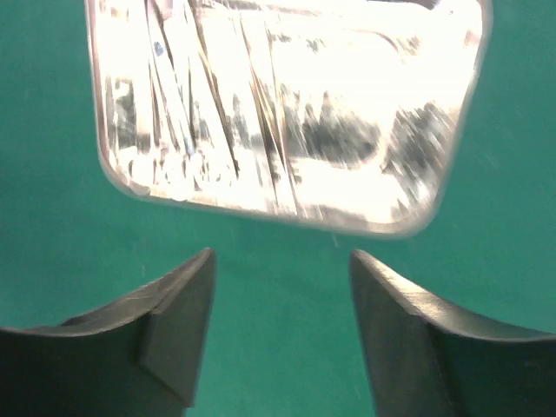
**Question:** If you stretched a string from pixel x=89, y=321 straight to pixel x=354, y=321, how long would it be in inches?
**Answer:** 9.8 in.

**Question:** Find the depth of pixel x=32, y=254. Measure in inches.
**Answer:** 12.3 in.

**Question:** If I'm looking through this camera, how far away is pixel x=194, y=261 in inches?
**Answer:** 4.8 in.

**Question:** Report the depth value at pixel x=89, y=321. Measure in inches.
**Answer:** 2.7 in.

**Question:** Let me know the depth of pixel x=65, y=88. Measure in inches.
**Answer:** 10.0 in.

